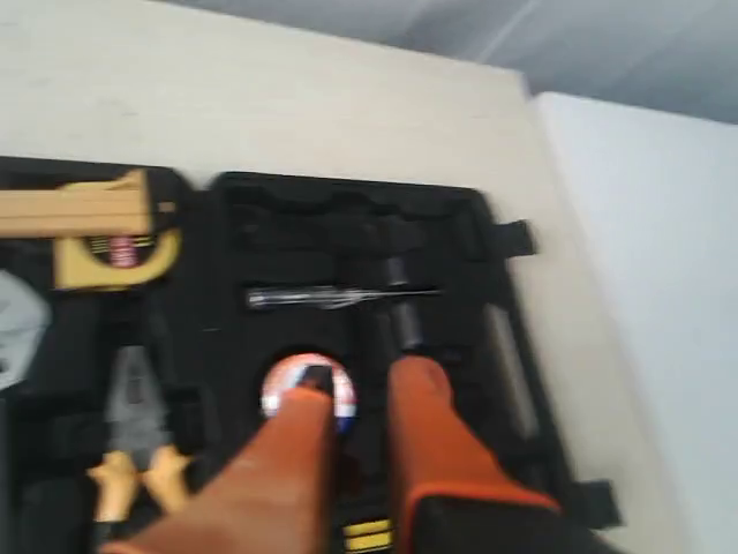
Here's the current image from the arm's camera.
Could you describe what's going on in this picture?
An open toolbox with moulded compartments lies on a pale surface, holding several hand tools and a round roll. Two orange gripper fingers reach in from the bottom of the view. The picture is rather blurry, and a plain white surface shows on the right.
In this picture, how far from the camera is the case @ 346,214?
39.9 centimetres
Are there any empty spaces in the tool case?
Yes, there are some.
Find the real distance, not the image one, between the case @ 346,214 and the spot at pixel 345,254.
3.1 centimetres
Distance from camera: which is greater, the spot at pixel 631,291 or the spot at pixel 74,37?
The spot at pixel 631,291
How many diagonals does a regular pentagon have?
A regular pentagon has five diagonals.
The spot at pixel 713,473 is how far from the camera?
50.6 centimetres
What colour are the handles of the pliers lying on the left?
The pliers' handles are a yellowish orange.
